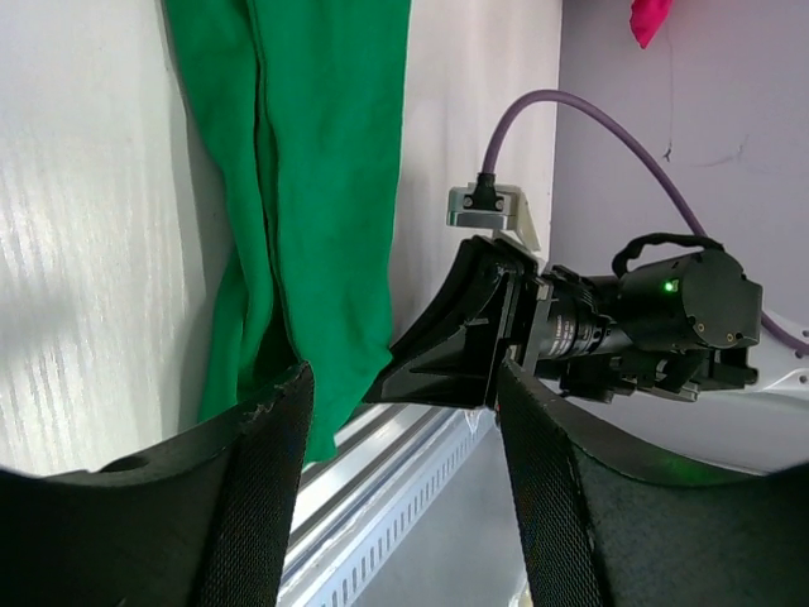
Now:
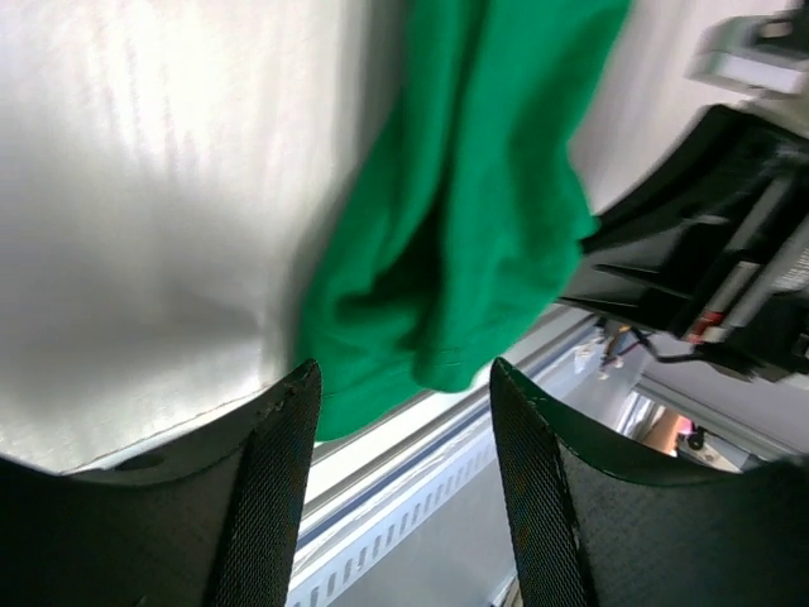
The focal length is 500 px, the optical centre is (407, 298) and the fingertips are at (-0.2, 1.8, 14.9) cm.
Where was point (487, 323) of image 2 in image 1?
[328, 404]
